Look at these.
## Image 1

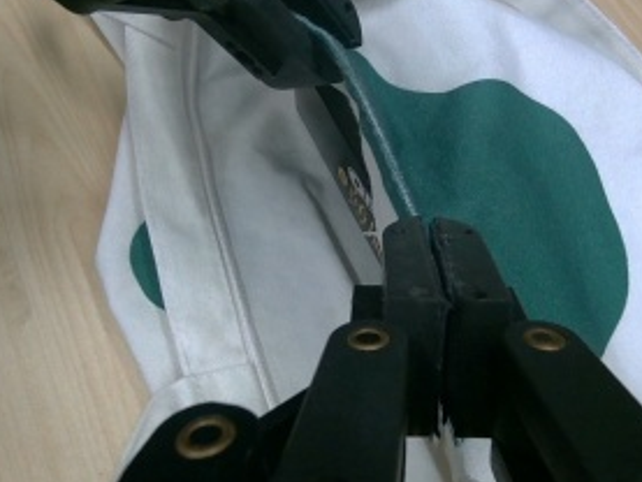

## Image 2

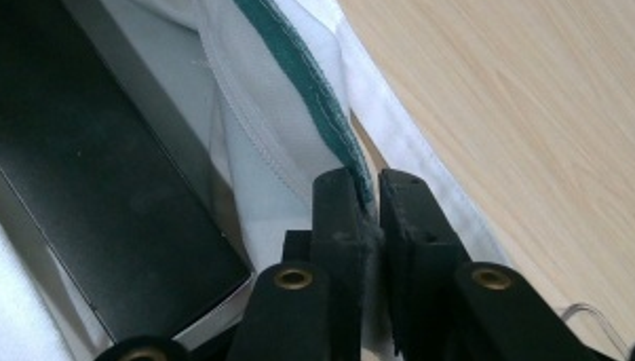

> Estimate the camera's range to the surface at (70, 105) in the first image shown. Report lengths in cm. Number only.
27.4
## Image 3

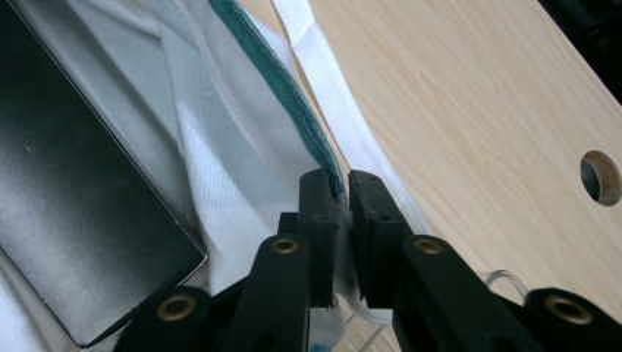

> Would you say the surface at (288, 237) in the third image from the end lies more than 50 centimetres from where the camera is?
No
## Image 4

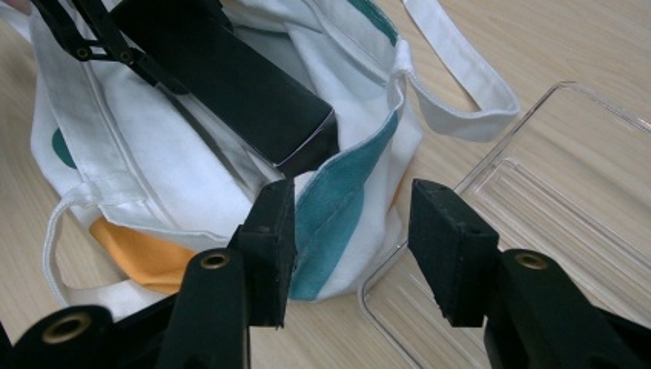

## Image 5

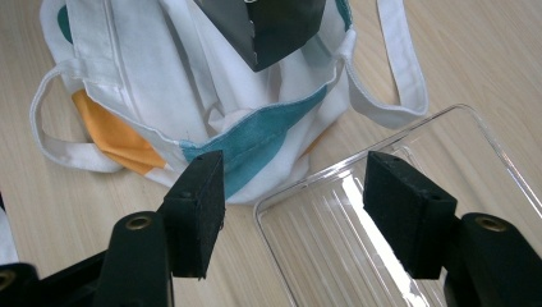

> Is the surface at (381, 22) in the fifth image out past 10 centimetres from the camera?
Yes
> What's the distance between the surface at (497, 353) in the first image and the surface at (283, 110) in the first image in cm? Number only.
21.8
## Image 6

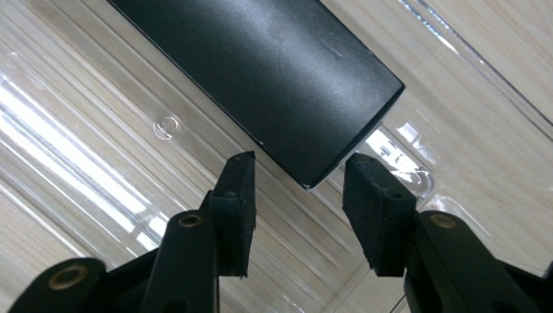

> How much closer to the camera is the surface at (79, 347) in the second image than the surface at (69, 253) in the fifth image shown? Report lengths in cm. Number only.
3.3
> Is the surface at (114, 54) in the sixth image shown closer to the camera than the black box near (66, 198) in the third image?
No
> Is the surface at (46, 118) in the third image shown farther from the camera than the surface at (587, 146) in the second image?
No
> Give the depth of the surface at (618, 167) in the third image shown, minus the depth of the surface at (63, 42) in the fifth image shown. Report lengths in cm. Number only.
5.3
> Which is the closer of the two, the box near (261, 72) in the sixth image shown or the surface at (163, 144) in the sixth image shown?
box near (261, 72) in the sixth image shown
